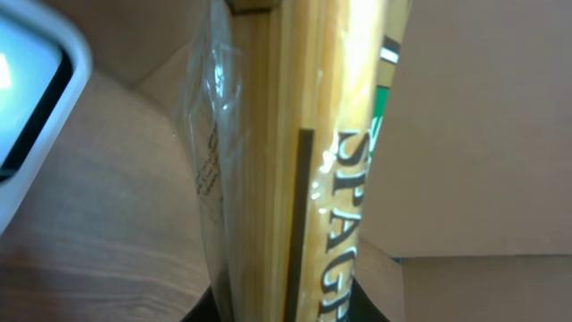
the spaghetti pack at pixel column 295, row 161 or the spot at column 457, row 22 nearer to camera Should be the spaghetti pack at pixel column 295, row 161.
Compute the depth of the spot at column 445, row 102 in camera coordinates. Maybe 25.9cm.
What's the camera's distance to the spot at column 396, row 143? I'd estimate 31.9cm.
Tell me the distance from the camera to the spot at column 427, row 108. Roughly 26.7cm from the viewpoint.
I want to know how far the spot at column 434, row 145 is from the camera. 31.5cm or so.
whether the spot at column 33, row 253 is farther from the viewer than the spot at column 474, row 225 No.
